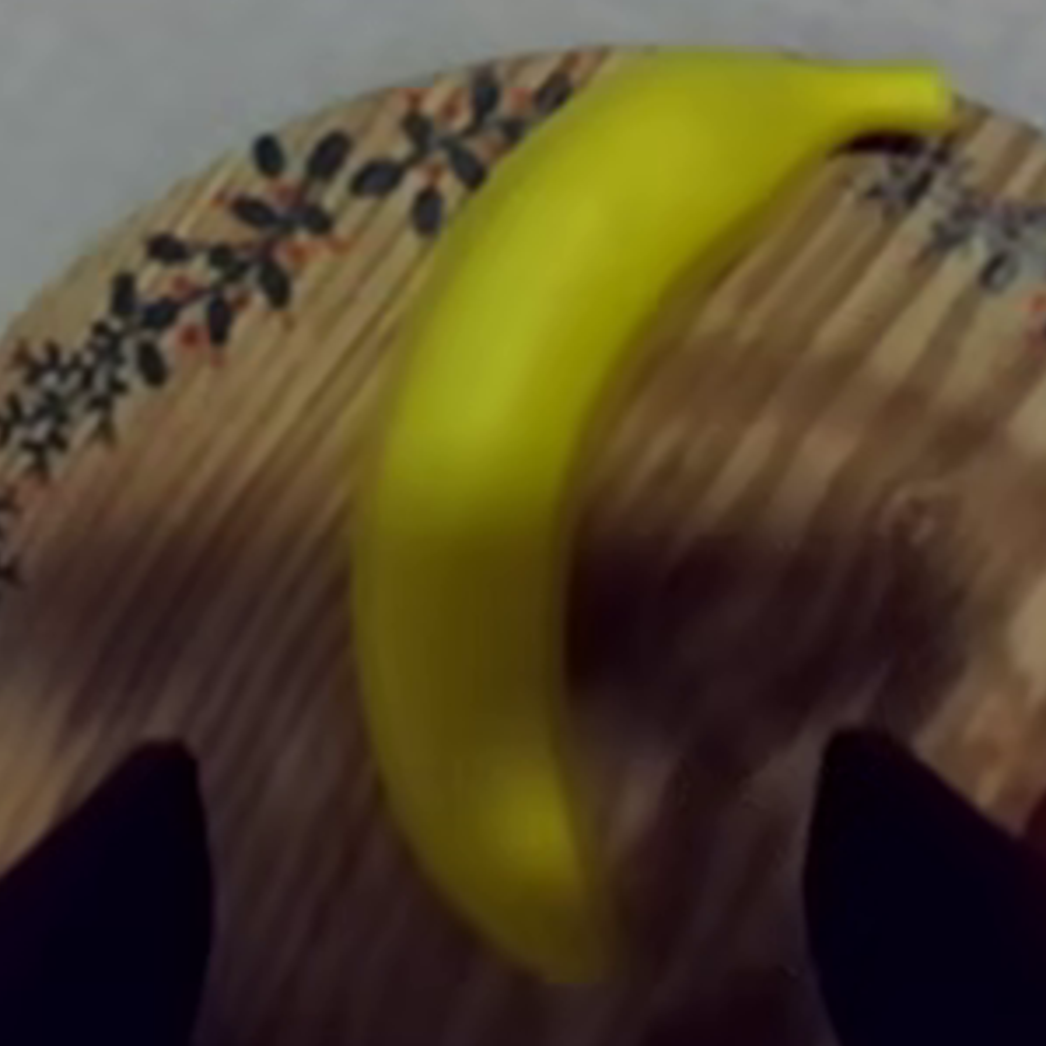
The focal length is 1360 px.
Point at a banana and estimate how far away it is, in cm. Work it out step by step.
Pixel: (523, 390)
Edge pixels: (417, 860), (744, 53)
Size in pixels = √((744 − 417)² + (860 − 53)²) = 871 px
Actual size ≈ 13.5 cm
Depth = focal length × actual size ÷ size in pixels = 1360 × 13.5 ÷ 871 = 21.1 cm
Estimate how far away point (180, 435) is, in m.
0.228
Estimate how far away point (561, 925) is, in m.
0.205
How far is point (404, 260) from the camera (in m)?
0.221
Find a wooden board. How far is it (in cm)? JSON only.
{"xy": [858, 460], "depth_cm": 21.7}
